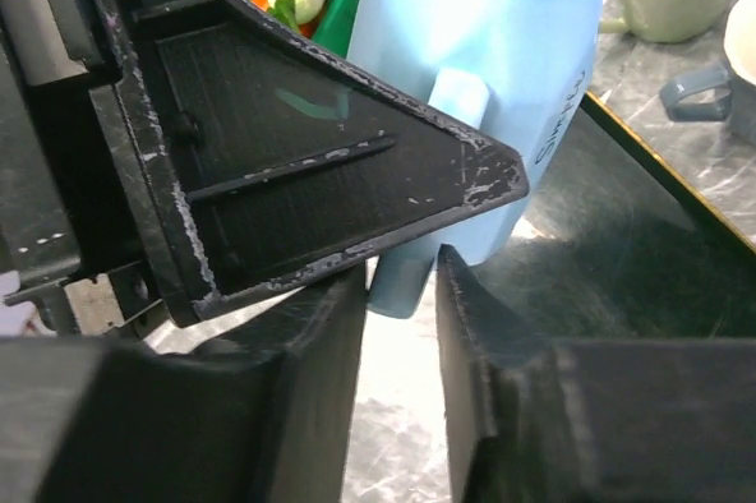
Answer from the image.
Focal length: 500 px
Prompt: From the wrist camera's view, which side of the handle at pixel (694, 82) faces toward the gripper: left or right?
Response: left

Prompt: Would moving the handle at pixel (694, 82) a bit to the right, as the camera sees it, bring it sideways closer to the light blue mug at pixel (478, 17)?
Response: no

